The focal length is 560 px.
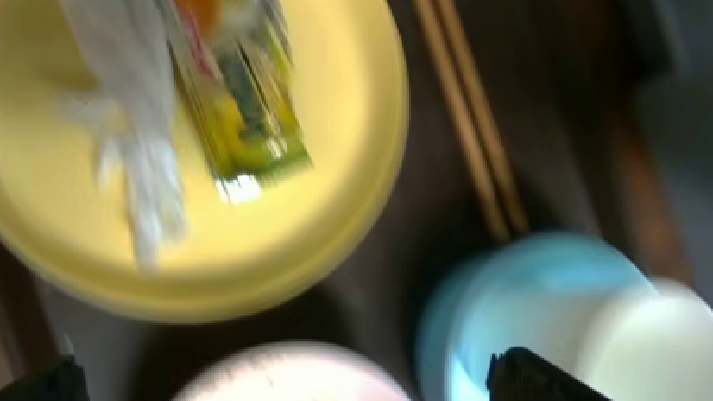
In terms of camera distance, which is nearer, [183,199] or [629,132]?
[183,199]

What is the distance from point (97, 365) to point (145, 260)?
0.151 feet

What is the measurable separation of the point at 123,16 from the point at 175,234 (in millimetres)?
89

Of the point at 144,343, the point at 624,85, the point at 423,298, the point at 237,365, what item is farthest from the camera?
the point at 624,85

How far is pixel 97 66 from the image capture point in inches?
8.13

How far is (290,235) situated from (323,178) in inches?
1.17

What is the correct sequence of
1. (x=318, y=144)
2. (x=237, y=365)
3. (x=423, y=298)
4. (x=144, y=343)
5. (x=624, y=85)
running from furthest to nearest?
(x=624, y=85) > (x=423, y=298) > (x=318, y=144) > (x=144, y=343) > (x=237, y=365)

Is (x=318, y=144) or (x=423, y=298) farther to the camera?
(x=423, y=298)

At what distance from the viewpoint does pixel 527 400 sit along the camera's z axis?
81 millimetres

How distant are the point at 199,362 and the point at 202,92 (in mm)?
113

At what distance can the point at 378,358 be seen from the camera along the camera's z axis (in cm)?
26.6

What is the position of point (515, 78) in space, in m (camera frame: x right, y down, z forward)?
(0.081, -0.063, 0.301)

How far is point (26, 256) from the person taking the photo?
18.7cm

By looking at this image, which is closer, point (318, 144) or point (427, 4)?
point (318, 144)

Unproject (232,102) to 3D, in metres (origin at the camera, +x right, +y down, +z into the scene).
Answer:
(-0.052, -0.041, 0.228)

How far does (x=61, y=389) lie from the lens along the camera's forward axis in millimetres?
85

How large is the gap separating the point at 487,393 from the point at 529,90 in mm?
157

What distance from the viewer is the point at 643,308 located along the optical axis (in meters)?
0.214

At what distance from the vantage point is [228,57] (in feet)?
0.757

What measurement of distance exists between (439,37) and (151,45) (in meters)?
0.142

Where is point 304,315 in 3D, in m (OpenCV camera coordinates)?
(-0.024, 0.051, 0.251)

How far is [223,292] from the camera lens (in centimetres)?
22.4

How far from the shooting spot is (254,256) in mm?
239
